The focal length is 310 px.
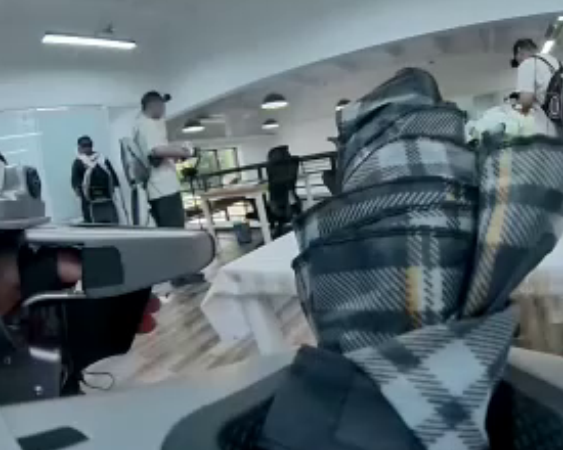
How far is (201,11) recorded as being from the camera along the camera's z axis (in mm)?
4423

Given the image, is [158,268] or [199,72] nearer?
[158,268]

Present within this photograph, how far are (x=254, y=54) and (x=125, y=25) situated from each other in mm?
2180

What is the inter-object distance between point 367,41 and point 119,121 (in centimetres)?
438.6

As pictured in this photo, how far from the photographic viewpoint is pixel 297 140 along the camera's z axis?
582.0 centimetres

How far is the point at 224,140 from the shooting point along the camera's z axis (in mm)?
6222

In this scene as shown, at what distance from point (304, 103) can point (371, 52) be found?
2.399 meters

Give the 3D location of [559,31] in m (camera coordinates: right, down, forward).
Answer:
(4.257, -3.160, 3.015)

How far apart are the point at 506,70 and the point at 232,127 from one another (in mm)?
5300

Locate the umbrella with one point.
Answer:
(422,234)

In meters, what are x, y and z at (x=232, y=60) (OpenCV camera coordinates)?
(-0.824, -2.333, 4.300)

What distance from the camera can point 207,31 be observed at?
14.545 ft

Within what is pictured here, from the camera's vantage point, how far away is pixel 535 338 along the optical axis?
1295 millimetres

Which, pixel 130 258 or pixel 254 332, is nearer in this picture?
pixel 130 258

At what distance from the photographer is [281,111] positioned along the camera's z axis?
5.770 m

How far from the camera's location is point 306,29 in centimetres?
344.8

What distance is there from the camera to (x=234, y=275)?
805 mm
